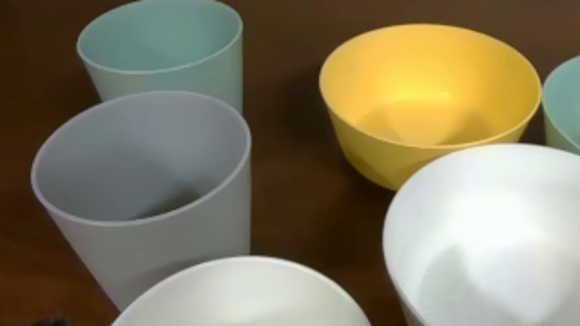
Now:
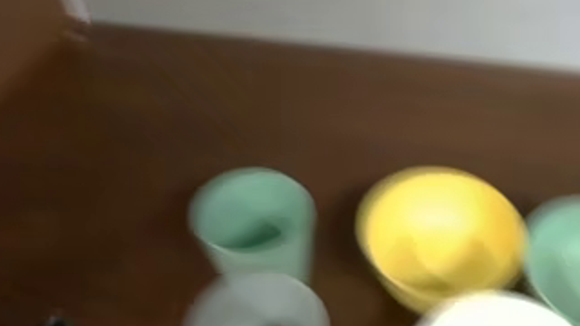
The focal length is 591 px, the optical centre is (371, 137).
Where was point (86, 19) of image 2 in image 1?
out of view
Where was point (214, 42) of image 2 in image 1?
out of view
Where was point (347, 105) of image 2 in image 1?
out of view
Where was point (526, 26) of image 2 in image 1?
out of view
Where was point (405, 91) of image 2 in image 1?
out of view
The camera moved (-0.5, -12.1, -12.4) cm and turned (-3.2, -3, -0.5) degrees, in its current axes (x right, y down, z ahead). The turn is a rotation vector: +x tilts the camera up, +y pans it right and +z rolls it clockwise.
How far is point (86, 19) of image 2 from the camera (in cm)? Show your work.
Same point in image 1: out of view, so can't triangulate
Depth ≈ 76.9 cm
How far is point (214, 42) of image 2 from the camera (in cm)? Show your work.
Same point in image 1: out of view, so can't triangulate
Depth ≈ 73.4 cm
